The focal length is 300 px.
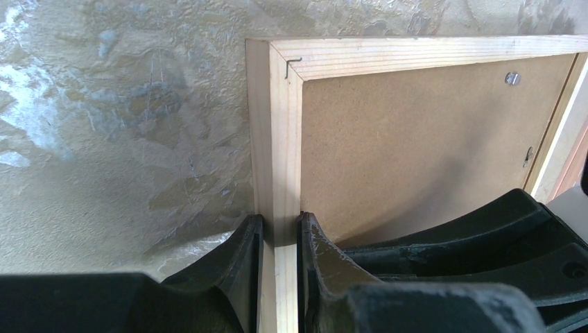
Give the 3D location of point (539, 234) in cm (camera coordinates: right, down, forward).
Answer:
(12.5, 3.4, 15.3)

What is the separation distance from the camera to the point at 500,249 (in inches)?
6.41

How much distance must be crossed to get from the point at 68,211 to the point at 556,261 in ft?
0.651

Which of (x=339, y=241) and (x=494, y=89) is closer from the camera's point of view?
(x=339, y=241)

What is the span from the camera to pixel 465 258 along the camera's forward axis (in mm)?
166

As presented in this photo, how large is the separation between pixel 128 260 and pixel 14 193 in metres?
0.047

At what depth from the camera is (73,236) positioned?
0.109m

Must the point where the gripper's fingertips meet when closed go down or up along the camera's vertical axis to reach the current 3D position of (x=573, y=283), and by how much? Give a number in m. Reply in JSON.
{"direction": "down", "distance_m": 0.022}

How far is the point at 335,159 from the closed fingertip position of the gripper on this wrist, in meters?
0.042

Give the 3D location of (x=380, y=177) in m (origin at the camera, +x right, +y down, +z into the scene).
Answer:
(0.051, 0.005, 0.187)

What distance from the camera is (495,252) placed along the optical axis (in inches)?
6.43

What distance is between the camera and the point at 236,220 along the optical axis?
0.482ft

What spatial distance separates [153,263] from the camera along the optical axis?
131 mm

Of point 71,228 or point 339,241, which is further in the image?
point 339,241

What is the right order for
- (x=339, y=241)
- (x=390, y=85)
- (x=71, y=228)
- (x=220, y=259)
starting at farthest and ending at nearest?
1. (x=339, y=241)
2. (x=390, y=85)
3. (x=71, y=228)
4. (x=220, y=259)

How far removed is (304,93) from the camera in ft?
0.434

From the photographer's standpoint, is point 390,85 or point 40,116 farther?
point 390,85

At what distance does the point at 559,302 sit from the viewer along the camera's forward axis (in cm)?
12.0

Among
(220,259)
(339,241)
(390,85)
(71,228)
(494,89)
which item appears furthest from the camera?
(494,89)

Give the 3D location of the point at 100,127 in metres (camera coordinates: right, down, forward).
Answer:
(-0.068, -0.014, 0.101)

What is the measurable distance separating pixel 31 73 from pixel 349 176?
14.0cm

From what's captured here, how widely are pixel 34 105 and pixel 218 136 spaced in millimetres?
59

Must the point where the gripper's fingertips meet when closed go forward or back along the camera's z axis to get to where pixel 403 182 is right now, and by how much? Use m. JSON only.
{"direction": "forward", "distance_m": 0.056}

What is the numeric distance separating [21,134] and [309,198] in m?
0.117

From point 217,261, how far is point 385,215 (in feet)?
0.480

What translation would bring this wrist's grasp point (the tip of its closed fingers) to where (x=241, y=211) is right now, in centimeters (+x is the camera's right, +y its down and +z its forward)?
(-2.0, -0.4, -0.1)

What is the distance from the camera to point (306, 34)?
130mm
